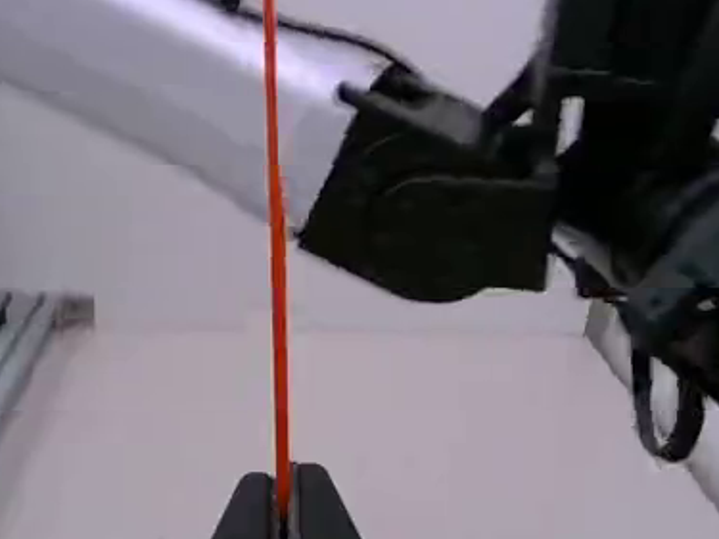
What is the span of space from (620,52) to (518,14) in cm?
62.8

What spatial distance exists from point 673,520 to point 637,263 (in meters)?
0.560

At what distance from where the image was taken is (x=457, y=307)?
94.5cm

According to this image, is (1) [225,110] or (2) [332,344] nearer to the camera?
(1) [225,110]

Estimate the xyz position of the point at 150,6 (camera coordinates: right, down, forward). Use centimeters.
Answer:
(-6.8, -8.5, 23.5)

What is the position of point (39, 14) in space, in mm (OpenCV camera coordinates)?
(-106, -84, 235)

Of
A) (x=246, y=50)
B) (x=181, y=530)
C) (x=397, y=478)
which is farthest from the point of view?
(x=397, y=478)

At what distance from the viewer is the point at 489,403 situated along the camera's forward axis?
0.830 meters

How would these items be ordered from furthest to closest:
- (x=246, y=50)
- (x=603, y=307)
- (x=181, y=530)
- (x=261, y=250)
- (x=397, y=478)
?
1. (x=603, y=307)
2. (x=261, y=250)
3. (x=397, y=478)
4. (x=181, y=530)
5. (x=246, y=50)

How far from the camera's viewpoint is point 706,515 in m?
0.706

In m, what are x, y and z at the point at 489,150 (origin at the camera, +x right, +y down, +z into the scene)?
(0.040, -0.037, 0.238)

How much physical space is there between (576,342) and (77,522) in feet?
2.059

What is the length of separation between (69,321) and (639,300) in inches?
32.18

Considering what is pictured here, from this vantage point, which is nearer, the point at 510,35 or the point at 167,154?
the point at 167,154

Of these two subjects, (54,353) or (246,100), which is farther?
(54,353)

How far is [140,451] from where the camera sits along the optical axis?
69.8cm

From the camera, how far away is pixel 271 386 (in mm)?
818

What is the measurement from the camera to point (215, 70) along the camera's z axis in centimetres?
23.6

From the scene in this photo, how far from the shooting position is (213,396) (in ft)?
2.588

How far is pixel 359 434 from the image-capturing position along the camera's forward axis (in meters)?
0.757

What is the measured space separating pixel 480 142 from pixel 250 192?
0.249 ft

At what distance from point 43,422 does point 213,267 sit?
26.5 centimetres

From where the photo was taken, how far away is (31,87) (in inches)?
9.73
